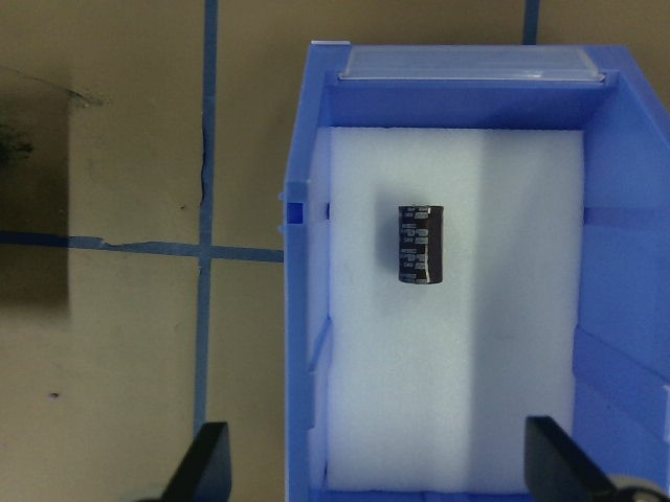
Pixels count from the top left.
1. What's the camera depth reading for point <379, 314>?
0.347m
2. Please tell me the depth of point <314, 336> as seen from the camera.
0.272m
3. please estimate depth for point <129, 117>
0.374m
4. Given 0.7m, is point <373, 375> nearer the camera than that? Yes or no?
Yes
5. how far between point <373, 375> and point <65, 240>
0.266m
6. Which has the larger depth value, point <492, 277> or point <555, 479>?
Point <492, 277>
